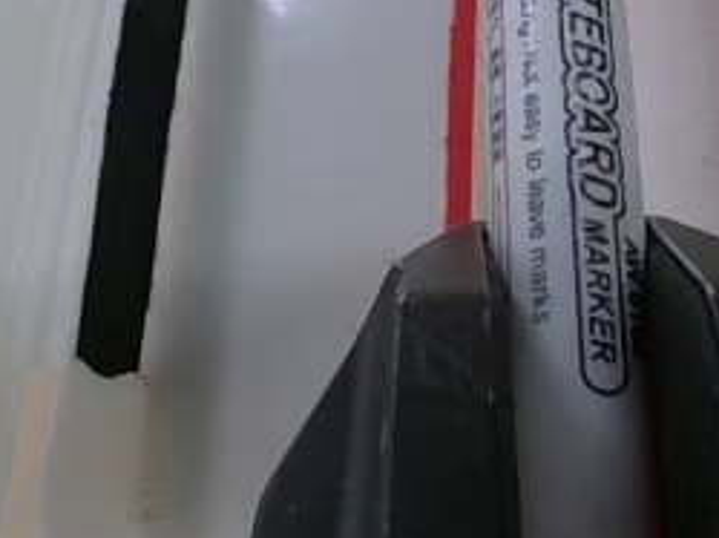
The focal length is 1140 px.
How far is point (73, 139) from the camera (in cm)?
15.8
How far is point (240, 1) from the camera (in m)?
0.169
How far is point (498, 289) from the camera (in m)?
0.090
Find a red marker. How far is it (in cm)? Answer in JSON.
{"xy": [559, 113], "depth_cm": 9.9}
